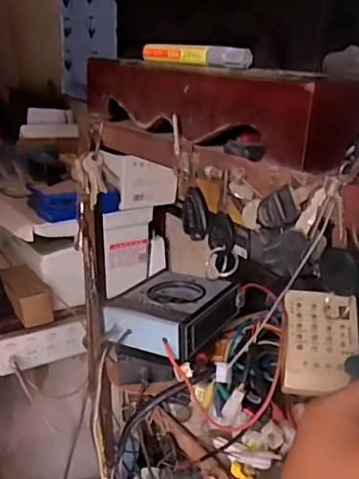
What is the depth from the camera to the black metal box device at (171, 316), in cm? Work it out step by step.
Opposite edges: (104, 302), (231, 322)
Real size across the view: about 14.5 cm
Size in pixels = sqrt((231 - 104)^2 + (322 - 302)^2) = 129 px
Focal length: about 540 px
Depth = focal length * real size / size in pixels = 540 * 14.5 / 129 = 60.7 cm
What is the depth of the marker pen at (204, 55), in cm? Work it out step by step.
Opposite edges: (142, 50), (253, 59)
Real size across the view: about 9.3 cm
Size in pixels = sqrt((253 - 142)^2 + (59 - 50)^2) = 111 px
Depth = focal length * real size / size in pixels = 540 * 9.3 / 111 = 45.2 cm
